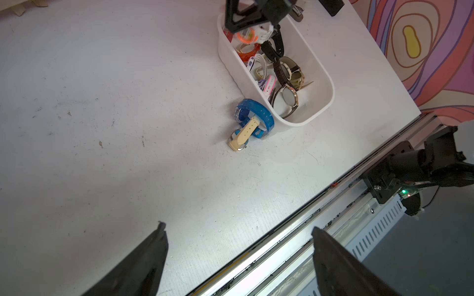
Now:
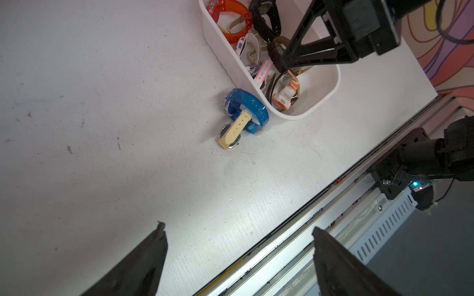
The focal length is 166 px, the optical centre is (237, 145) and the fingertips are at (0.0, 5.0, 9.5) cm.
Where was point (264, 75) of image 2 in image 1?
[270, 89]
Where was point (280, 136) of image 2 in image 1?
[283, 142]
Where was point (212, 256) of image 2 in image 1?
[221, 247]
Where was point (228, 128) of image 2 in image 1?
[239, 132]
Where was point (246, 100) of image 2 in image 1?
[255, 108]
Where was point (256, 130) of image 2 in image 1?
[263, 135]
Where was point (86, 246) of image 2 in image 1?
[110, 230]
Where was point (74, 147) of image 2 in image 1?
[105, 143]
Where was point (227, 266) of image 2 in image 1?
[234, 257]
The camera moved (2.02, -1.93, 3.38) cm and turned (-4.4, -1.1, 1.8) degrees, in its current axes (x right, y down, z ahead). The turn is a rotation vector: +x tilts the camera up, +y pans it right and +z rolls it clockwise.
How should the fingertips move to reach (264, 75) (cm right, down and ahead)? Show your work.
Same point in image 1: (270, 89)
Lens distortion: small
With the camera's turn undone = (270, 89) rotated by (4.4, 1.1, -1.8) degrees = (272, 73)
Disparity in x = 272 - 264 = 8 px, too small to triangulate
Depth by eye ≈ 26.5 cm
Right of the camera ≈ 4.3 cm
Down from the camera ≈ -10.5 cm
Offset = (right, down, depth) - fingertips = (4.3, -10.5, 26.5) - (0.0, 5.0, 9.5) = (4.3, -15.5, 17.0) cm
Is that point where the fingertips would close? no
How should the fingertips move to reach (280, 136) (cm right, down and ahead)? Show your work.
Same point in image 1: (283, 142)
Lens distortion: small
With the camera's turn undone = (283, 142) rotated by (4.4, 1.1, -1.8) degrees = (286, 128)
Disparity in y = 128 - 136 = -8 px, too small to triangulate
Depth by eye ≈ 30.0 cm
Right of the camera = (x - centre x) × depth / focal length = (280 - 237) × 30.0 / 166 = 7.8 cm
Down from the camera = (y - centre y) × depth / focal length = (136 - 145) × 30.0 / 166 = -1.6 cm
Offset = (right, down, depth) - fingertips = (7.8, -1.6, 30.0) - (0.0, 5.0, 9.5) = (7.8, -6.6, 20.5) cm
Is that point where the fingertips would close? no
